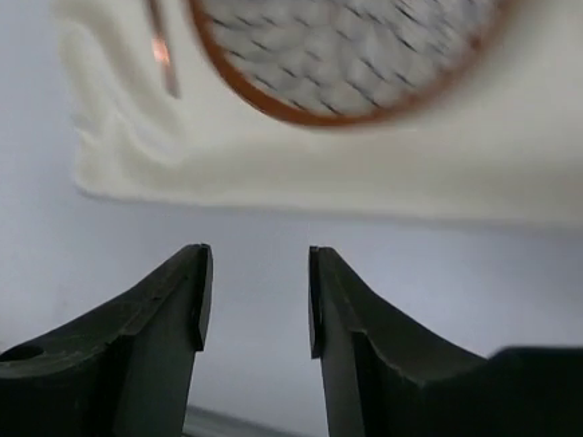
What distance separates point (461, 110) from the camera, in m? Depth: 0.298 metres.
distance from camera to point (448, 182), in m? It's roughly 0.311 metres from the lens.
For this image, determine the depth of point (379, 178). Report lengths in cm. Somewhere near 32.9 centimetres.
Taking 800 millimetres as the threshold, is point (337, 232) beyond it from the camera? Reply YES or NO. NO
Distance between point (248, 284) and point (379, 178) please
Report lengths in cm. About 13.3 centimetres.
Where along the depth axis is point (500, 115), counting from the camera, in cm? 29.0 centimetres.
